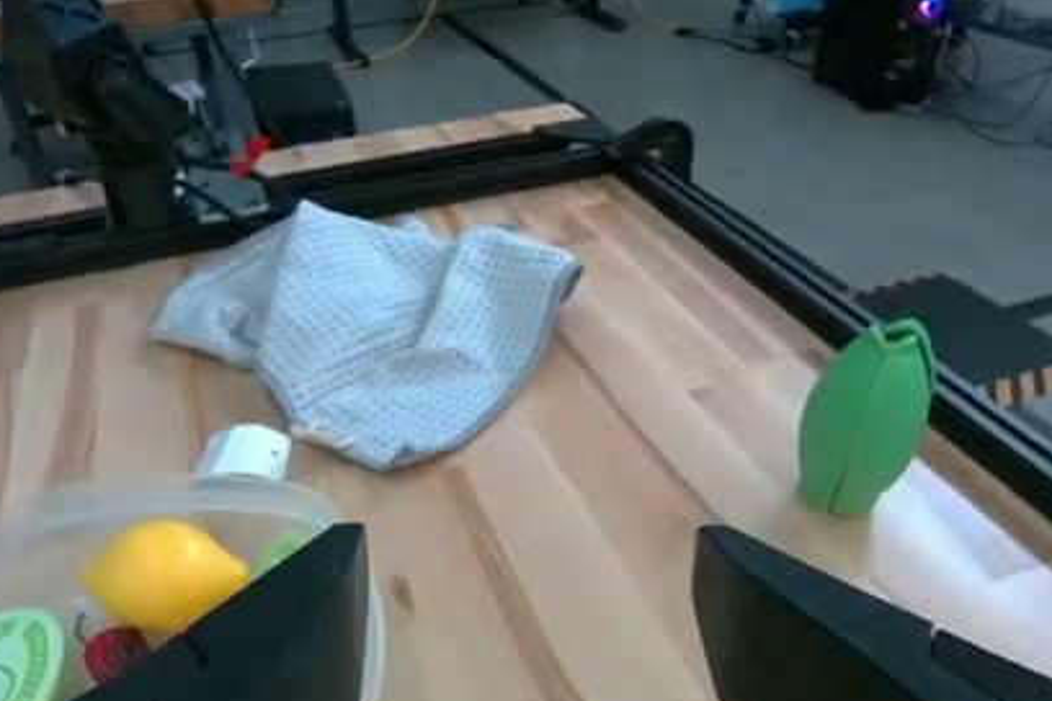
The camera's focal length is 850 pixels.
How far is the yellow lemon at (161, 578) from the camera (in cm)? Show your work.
Physical span: about 4.4 cm
Endpoints: (121, 619), (206, 534)
Span in pixels = sqrt((206 - 121)^2 + (619 - 534)^2) = 120 px
Distance = focal length * physical span / span in pixels = 850 * 4.4 / 120 = 31.2 cm
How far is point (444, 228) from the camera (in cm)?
63.6
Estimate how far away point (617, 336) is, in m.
0.509
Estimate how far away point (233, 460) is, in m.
0.420
